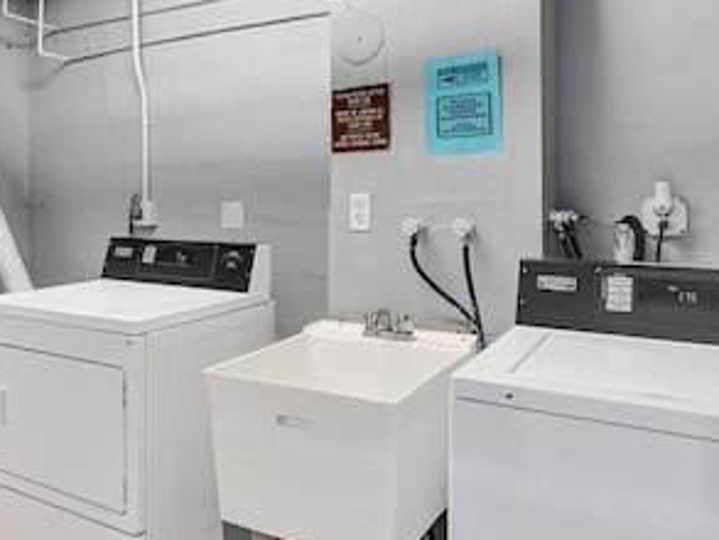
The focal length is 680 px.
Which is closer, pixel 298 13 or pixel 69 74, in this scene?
pixel 298 13

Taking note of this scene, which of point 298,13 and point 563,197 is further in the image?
point 298,13

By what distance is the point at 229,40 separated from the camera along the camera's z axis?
2664 millimetres

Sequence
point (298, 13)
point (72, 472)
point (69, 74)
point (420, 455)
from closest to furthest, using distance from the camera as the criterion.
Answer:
point (420, 455), point (72, 472), point (298, 13), point (69, 74)

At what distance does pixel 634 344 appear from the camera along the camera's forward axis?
160cm

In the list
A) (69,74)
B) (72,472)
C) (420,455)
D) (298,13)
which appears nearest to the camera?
(420,455)

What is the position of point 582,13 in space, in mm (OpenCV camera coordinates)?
(651, -771, 2049)

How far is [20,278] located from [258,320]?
1.26m

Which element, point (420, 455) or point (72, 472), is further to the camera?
point (72, 472)

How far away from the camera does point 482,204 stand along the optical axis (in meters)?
2.03

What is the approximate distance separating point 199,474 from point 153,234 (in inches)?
49.4

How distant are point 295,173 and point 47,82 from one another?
61.7 inches

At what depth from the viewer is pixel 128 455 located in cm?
182

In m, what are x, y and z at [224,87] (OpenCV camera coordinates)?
(-0.57, -0.77, 2.69)

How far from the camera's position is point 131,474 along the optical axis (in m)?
1.82

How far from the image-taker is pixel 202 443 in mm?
2049

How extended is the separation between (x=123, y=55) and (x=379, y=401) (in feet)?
7.46

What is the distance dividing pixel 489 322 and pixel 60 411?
1266 millimetres

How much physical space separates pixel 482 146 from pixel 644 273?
0.57m

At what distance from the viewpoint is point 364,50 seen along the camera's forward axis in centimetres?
215

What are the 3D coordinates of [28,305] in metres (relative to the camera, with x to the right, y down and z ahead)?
(-1.01, 0.11, 1.95)

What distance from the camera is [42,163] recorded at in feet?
10.6

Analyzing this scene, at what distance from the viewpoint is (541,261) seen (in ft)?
5.73
